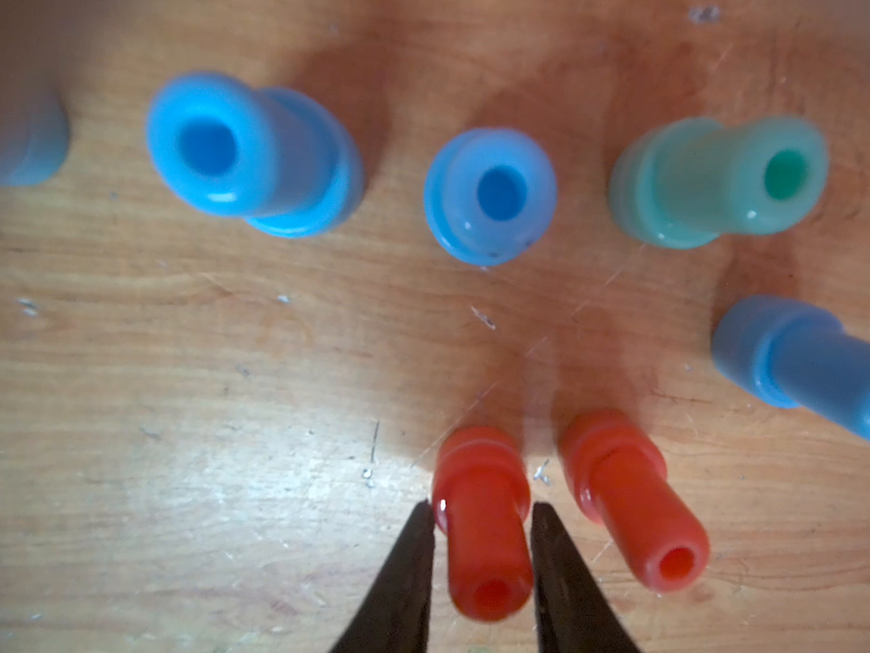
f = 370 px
<question>What distance is the upright red stamp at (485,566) from the robot's fingertips? Report lengths in mm.</question>
<answer>About 22 millimetres.</answer>
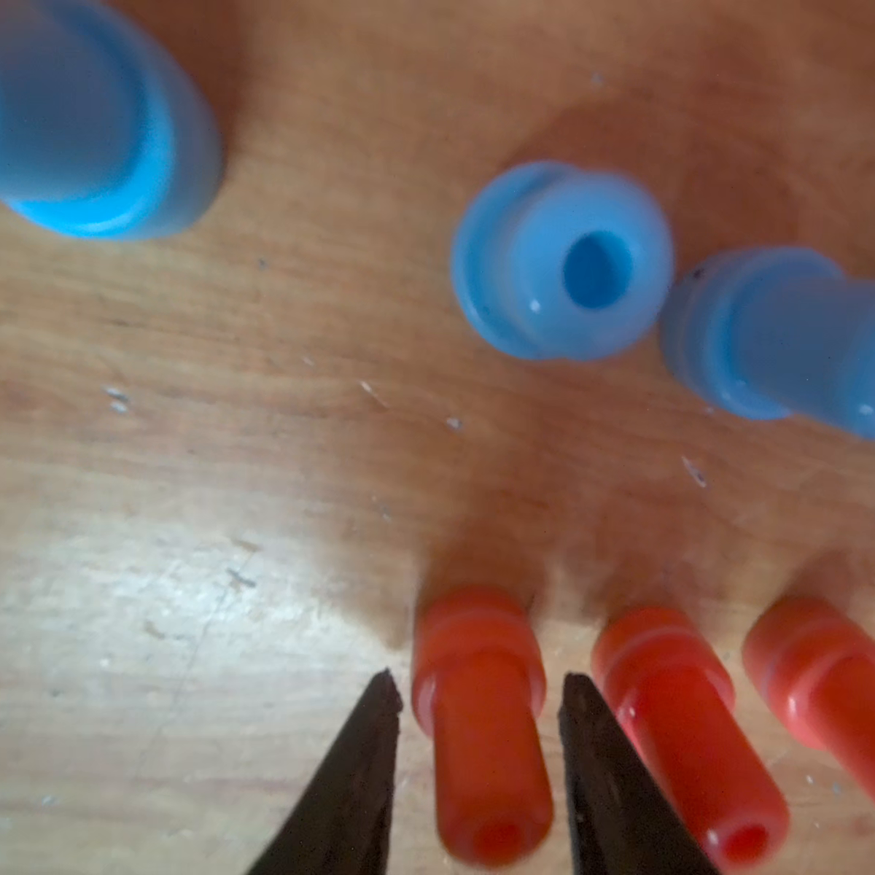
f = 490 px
<question>What distance is the red stamp at (490,756) from the robot's fingertips? Report lengths in mm.</question>
<answer>About 21 millimetres.</answer>
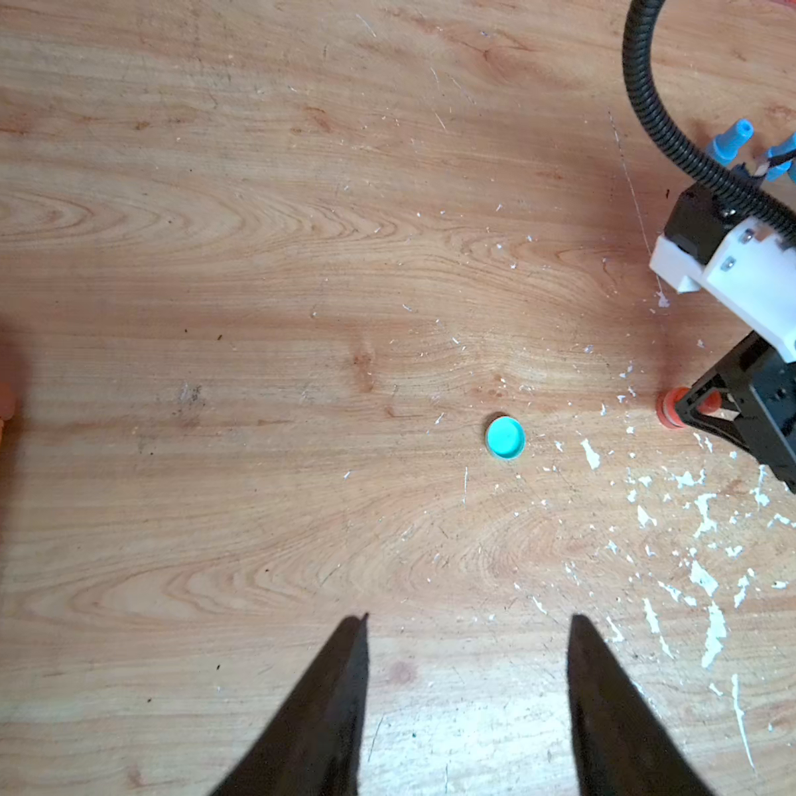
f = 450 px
<question>What distance is the teal cap at (505,436) from the robot's fingertips? Report lengths in mm.</question>
<answer>About 205 millimetres.</answer>
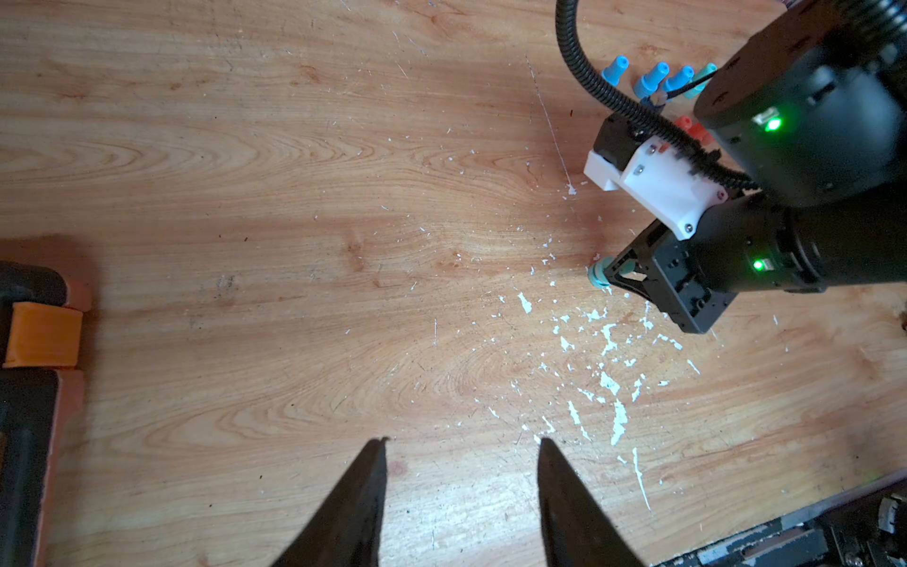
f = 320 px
<question>What distance is the wood among white flecks at (608,383) from the robot's fingertips? Report lengths in mm.</question>
<answer>About 268 millimetres.</answer>
